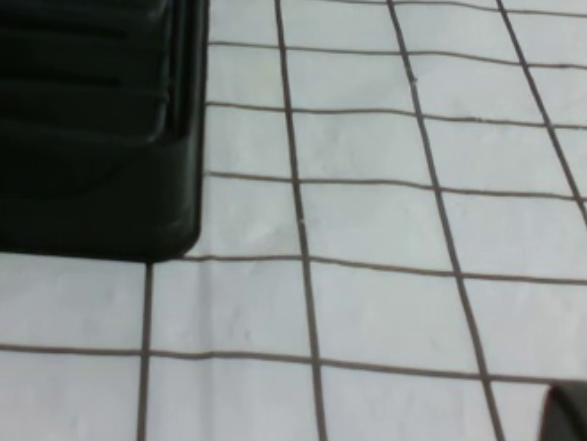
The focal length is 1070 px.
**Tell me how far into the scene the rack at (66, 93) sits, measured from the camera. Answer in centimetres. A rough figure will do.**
37 cm

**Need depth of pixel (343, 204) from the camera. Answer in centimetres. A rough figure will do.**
40 cm

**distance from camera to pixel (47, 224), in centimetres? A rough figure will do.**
35 cm

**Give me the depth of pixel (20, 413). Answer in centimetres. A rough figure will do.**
32 cm

